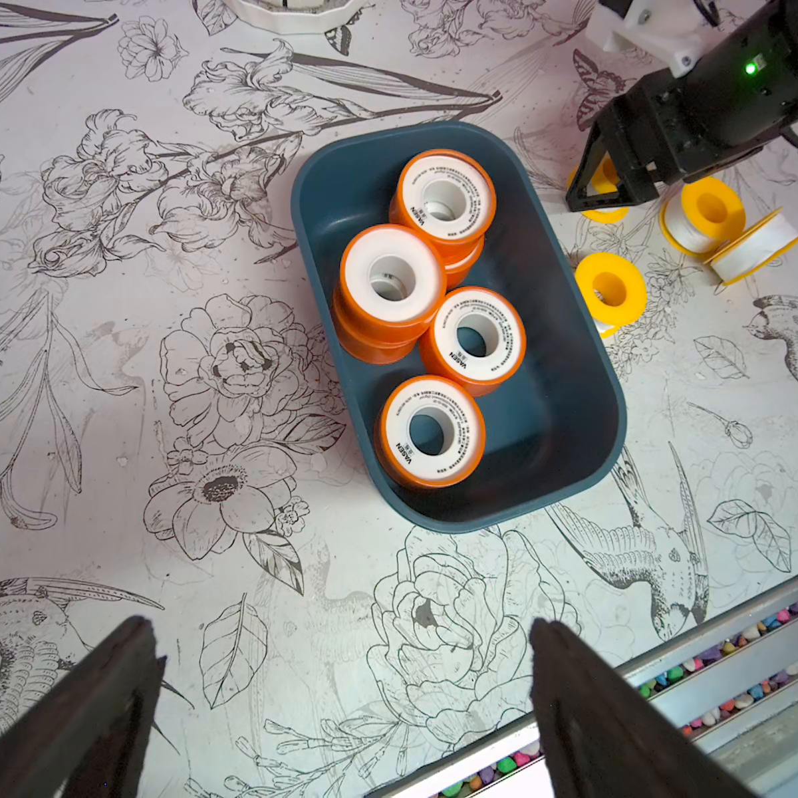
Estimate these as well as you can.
### If the orange spool at (445, 197) were moved halfway toward the yellow-flanged sealing tape spool at (610, 280), would it then be left of the yellow-flanged sealing tape spool at (610, 280) in the camera's view?
(1) yes
(2) no
(1)

### Counting sideways only, which of the yellow spool at (601, 175) or the orange spool at (445, 197) sits farther from the left side of the frame?
(1) the orange spool
(2) the yellow spool
(2)

